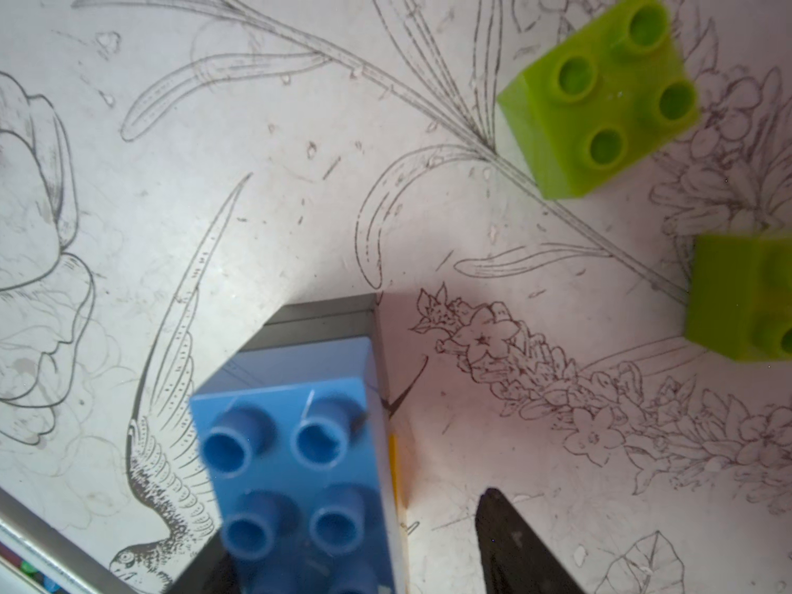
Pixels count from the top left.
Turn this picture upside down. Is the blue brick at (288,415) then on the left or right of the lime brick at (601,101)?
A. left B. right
B

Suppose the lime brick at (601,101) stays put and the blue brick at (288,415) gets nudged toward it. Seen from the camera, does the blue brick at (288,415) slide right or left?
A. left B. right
B

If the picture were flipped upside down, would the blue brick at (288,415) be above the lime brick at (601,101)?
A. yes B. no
A

